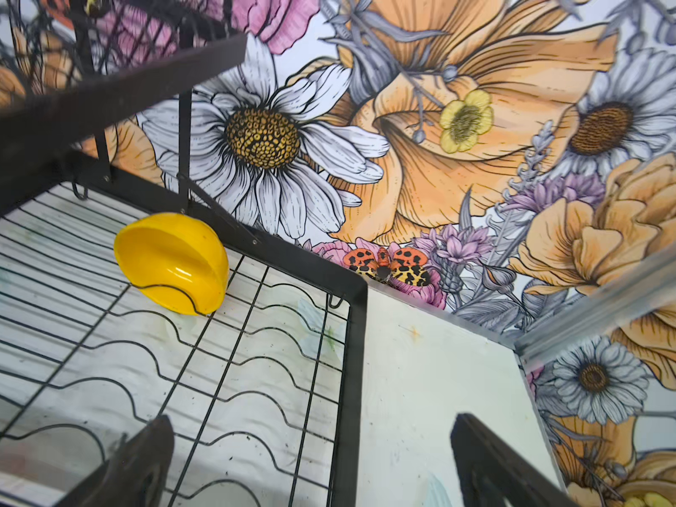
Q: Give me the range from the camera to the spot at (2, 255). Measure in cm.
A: 25.6 cm
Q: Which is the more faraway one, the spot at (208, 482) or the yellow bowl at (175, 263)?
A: The yellow bowl at (175, 263)
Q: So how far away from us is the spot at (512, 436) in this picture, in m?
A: 0.394 m
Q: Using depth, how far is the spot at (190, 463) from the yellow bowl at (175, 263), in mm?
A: 181 mm
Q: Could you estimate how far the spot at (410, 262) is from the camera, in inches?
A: 19.2 in
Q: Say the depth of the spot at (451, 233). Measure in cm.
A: 44.5 cm
